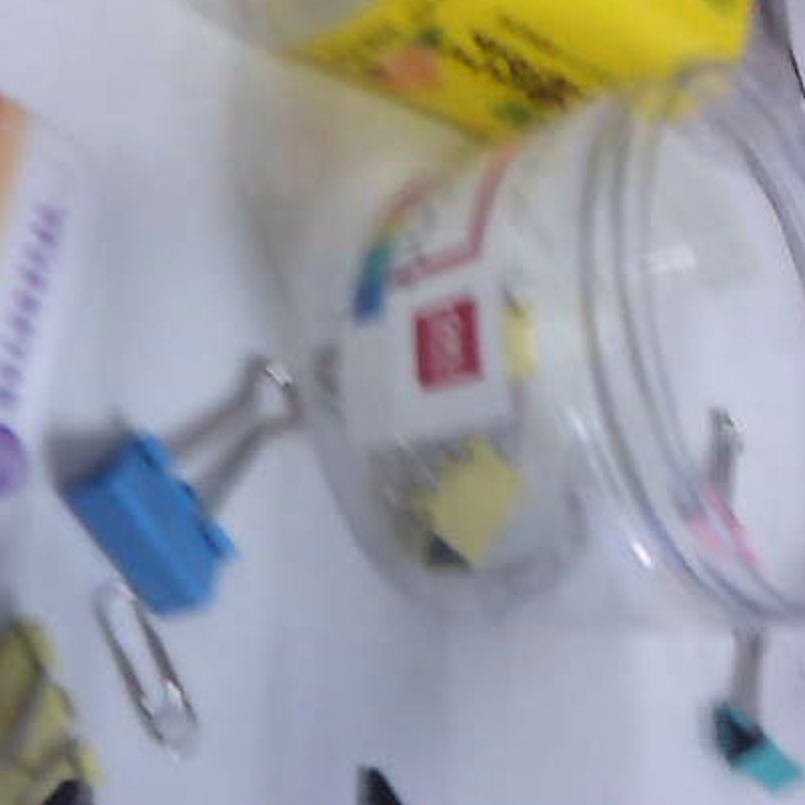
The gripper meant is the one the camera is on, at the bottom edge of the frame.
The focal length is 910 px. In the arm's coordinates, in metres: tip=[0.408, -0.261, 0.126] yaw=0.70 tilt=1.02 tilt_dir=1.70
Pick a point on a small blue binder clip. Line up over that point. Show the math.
Small blue binder clip: at (153, 523)
Where the gripper would land: (39, 776)
Error right in the picture ≈ 0.009 m
Error up in the picture ≈ 0.036 m
Picture right, in the arm's axes = (cos(yaw), sin(yaw)) = (cos(0.70), sin(0.70)) = (0.765, 0.644)
Picture up, in the arm's axes = (-sin(yaw), cos(yaw)) = (-0.644, 0.765)
Move = error right × picture right + error up × picture up = 0.009 × (0.765, 0.644) + 0.036 × (-0.644, 0.765) = (-0.016, 0.033) m
New position = tip + move = (0.408, -0.261) + (-0.016, 0.033) = (0.392, -0.228) m
Distance to move = √((-0.016)² + 0.033²) = 0.037 m
Lined up already (within 0.02 m)? 0.037 ≥ 0.02, so no
